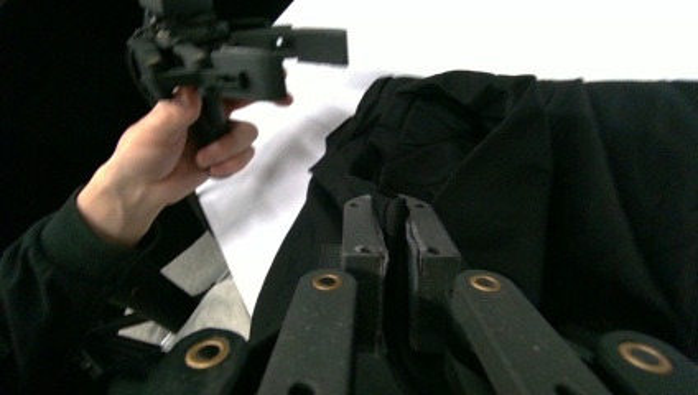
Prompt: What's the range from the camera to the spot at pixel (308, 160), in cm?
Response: Roughly 30.2 cm from the viewpoint.

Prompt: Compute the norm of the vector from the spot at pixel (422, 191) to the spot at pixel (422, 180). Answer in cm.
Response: Around 0.7 cm.

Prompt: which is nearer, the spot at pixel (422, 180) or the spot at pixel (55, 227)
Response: The spot at pixel (422, 180) is closer to the camera.

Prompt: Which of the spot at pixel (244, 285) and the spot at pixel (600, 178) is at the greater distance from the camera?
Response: The spot at pixel (244, 285) sits farther back.

